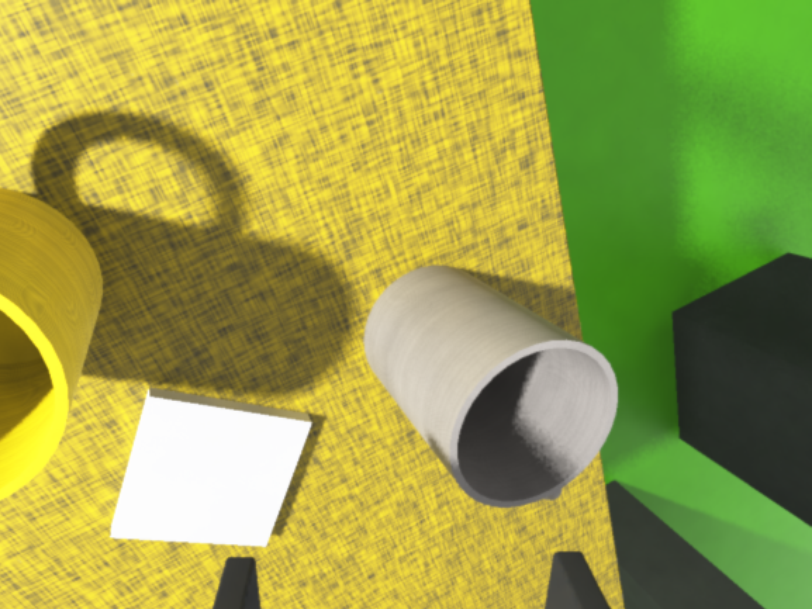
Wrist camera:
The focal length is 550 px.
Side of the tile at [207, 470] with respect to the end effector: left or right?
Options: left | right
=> left
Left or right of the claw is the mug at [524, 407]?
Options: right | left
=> right
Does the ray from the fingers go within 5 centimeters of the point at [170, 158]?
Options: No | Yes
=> No
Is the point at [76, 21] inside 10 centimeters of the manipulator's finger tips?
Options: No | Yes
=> No
